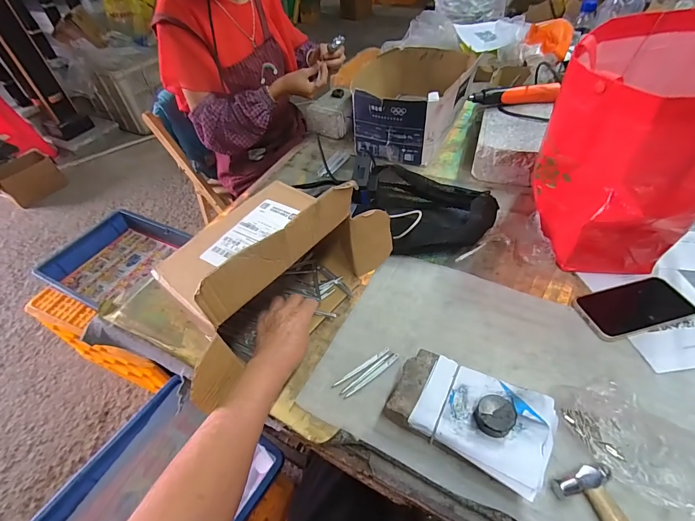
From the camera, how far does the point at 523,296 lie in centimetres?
53.2

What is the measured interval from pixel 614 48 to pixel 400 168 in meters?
0.351

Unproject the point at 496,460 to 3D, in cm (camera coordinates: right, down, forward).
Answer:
(15.2, 20.3, 36.4)

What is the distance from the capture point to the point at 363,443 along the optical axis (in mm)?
415

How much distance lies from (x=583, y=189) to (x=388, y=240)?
289 millimetres

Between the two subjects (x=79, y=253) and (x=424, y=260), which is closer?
(x=424, y=260)

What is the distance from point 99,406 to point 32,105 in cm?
152.3

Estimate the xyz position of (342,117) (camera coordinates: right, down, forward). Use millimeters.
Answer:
(-12, -337, 846)

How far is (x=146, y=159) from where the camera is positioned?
5.728ft

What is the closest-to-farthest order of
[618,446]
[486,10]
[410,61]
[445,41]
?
[618,446], [410,61], [445,41], [486,10]

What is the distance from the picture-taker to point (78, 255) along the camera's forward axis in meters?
0.993

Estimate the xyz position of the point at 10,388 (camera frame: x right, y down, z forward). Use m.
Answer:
(-0.982, 0.375, 1.043)

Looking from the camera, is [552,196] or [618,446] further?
[552,196]

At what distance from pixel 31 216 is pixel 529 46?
1.951 m

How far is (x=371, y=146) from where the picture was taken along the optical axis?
0.798m

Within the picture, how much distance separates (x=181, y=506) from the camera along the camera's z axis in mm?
272

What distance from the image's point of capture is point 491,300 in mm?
533

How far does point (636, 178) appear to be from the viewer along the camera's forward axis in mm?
433

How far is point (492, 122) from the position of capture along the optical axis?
0.727m

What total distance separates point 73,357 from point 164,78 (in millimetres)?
892

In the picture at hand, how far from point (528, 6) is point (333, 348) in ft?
7.607

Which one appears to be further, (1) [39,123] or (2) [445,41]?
(1) [39,123]

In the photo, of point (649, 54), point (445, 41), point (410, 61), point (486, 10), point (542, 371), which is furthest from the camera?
point (486, 10)
